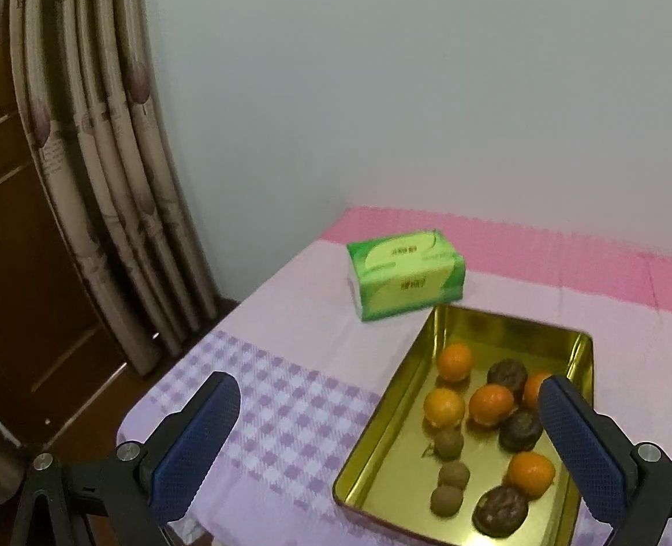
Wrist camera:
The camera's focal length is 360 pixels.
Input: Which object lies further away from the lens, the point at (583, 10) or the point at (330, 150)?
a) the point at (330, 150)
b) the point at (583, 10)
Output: a
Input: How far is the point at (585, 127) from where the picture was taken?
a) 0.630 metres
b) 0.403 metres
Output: b
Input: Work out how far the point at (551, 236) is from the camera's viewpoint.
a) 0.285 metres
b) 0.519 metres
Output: b
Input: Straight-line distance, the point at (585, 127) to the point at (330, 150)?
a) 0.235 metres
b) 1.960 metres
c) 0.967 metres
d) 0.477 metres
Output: d
